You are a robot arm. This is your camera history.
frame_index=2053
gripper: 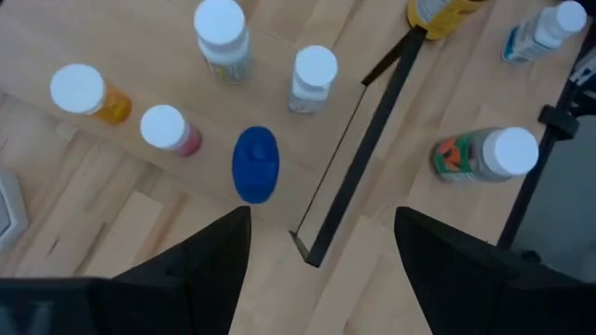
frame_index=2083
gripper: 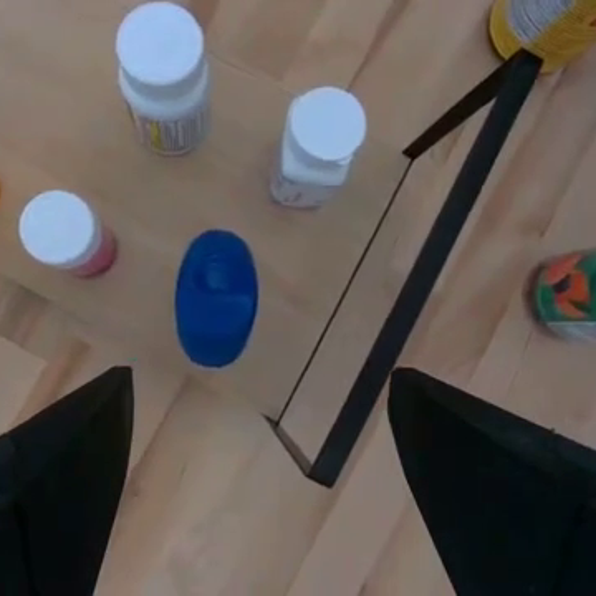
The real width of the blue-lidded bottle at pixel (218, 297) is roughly 40 mm.
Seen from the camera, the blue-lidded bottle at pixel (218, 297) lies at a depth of 256 mm.
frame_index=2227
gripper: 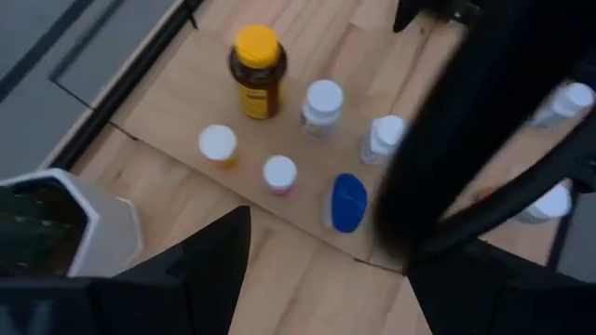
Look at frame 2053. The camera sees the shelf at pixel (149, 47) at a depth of 342 mm.
